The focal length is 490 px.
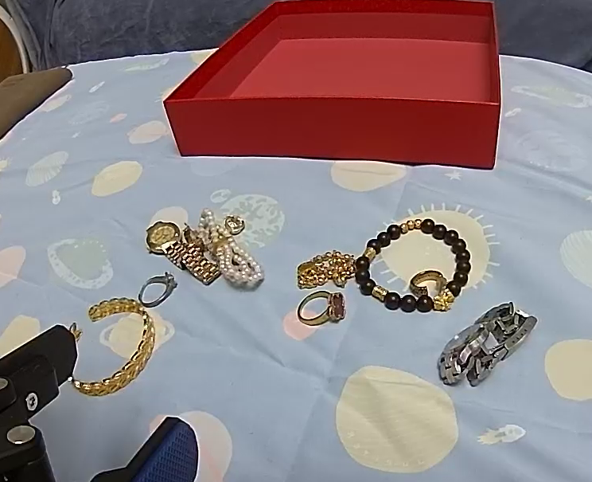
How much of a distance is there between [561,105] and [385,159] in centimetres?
17.1

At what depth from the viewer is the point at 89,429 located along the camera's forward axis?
0.217m

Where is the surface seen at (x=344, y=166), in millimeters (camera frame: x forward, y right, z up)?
(331, 33, 50)

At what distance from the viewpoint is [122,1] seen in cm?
102.3

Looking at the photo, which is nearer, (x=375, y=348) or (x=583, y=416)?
(x=583, y=416)

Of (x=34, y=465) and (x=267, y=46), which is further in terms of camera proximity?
(x=267, y=46)

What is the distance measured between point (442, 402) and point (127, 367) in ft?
0.518

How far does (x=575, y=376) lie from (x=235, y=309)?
6.85 inches

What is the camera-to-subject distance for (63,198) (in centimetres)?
37.2

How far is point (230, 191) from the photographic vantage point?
334 millimetres

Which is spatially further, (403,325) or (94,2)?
(94,2)

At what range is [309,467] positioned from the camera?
0.615ft

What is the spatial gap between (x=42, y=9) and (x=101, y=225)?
3.776ft

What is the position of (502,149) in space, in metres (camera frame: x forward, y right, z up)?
(0.321, 0.143, 0.067)

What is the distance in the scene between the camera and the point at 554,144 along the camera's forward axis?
0.317 m

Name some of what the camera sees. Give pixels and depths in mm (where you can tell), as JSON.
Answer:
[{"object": "gold ring", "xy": [322, 307]}, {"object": "gold cuff bangle", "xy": [118, 350]}, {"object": "silver ring", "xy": [155, 288]}, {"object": "pearl bracelet", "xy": [233, 258]}, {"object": "gold watch", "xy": [177, 244], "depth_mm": 301}, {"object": "silver watch", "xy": [484, 354], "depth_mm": 203}]

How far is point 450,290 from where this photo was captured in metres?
0.240

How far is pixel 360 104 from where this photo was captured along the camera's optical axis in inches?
12.06
